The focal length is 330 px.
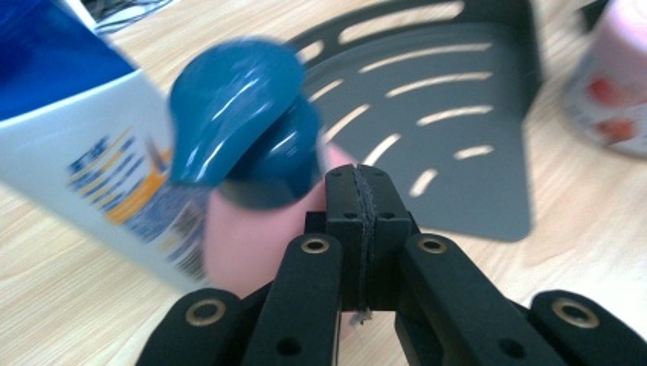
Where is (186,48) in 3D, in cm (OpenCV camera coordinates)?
(-14.8, -14.7, 35.7)

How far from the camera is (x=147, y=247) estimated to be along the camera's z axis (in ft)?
0.47

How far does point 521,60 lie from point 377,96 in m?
0.12

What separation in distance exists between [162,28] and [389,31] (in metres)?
0.27

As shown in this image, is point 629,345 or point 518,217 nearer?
point 629,345

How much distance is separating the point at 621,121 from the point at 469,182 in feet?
0.32

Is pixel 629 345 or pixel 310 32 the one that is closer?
pixel 629 345

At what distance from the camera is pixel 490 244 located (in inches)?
7.80

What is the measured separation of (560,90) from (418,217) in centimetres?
16.7

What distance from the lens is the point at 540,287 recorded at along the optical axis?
0.18 m

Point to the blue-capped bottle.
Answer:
(237, 130)

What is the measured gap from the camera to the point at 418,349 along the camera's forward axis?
6.8 cm

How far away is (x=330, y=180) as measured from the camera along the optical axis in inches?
4.10

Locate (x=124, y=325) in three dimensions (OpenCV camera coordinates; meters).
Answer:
(-0.118, 0.085, 0.195)

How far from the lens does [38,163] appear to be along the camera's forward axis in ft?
0.36

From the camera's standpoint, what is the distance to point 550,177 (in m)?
0.22

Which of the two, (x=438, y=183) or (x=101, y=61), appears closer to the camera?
(x=101, y=61)

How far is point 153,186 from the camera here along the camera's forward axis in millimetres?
133
